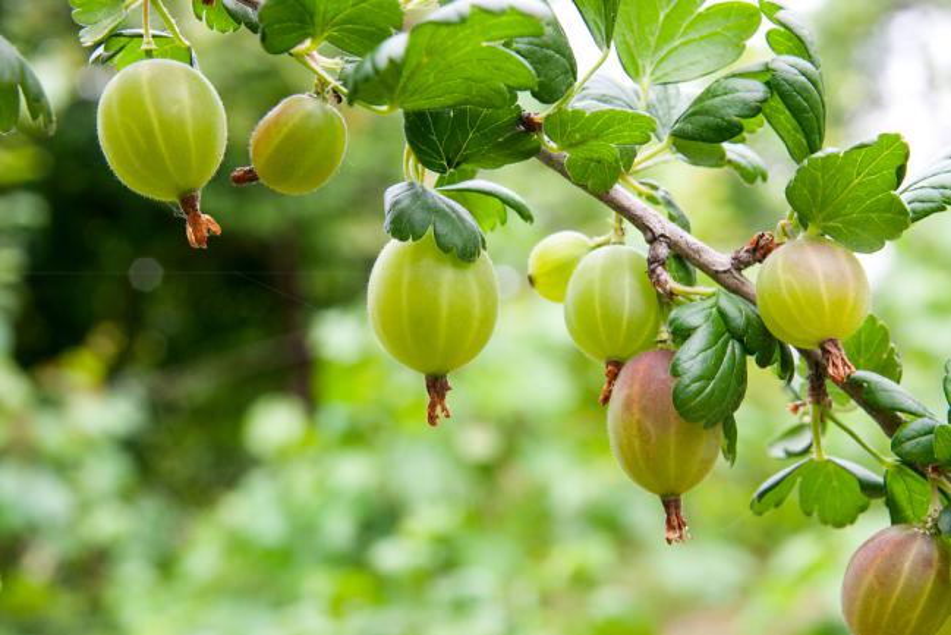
**Question:** i need the depth for the brown branch located at (708, 266)
Give it in cm.
**Answer:** Estimated at 23.4 centimetres.

**Question:** Give the depth of the surface at (598, 167) relative to the camera. Give it in cm.
**Answer:** I'd estimate 22.9 centimetres.

**Question:** Please tell me the depth of the surface at (642, 35) as seen from the camera. Give it in cm.
**Answer:** I'd say 24.5 centimetres.

**Question:** Compute the depth of the gooseberry located at (658, 437) in camera coordinates. Give it in cm.
**Answer:** It's about 22.9 centimetres away.

**Question:** Where along the depth axis is the surface at (624, 126), counting from the camera in cm?
**Answer:** The surface at (624, 126) sits about 22.7 centimetres away.

**Question:** Give me the range from the camera to the surface at (661, 478). Give it in cm.
**Answer:** About 22.9 centimetres from the camera.

**Question:** Give the 3D distance separating the brown branch located at (708, 266) and the gooseberry located at (658, 437). Give it in cm.
**Answer:** approx 2.9 centimetres

